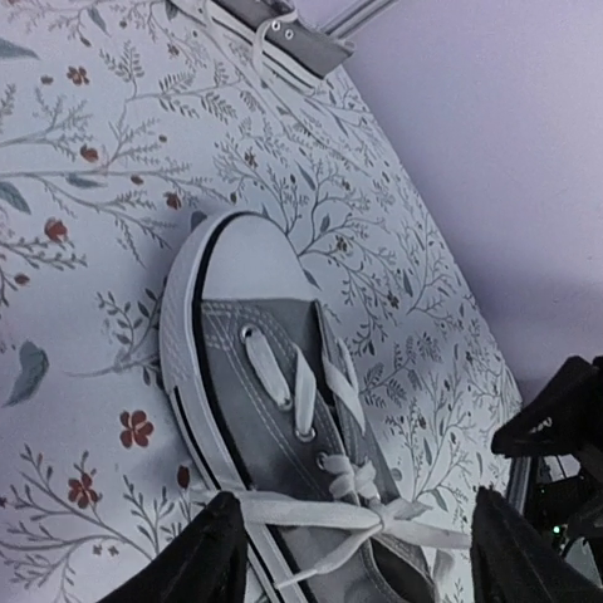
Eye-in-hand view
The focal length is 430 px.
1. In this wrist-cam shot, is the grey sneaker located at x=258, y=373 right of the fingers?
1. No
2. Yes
1.
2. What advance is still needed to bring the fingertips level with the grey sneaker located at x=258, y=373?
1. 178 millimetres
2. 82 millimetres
2.
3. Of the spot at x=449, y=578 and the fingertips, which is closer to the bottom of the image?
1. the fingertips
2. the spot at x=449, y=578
2.
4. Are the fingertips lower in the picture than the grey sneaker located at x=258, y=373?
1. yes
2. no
1.
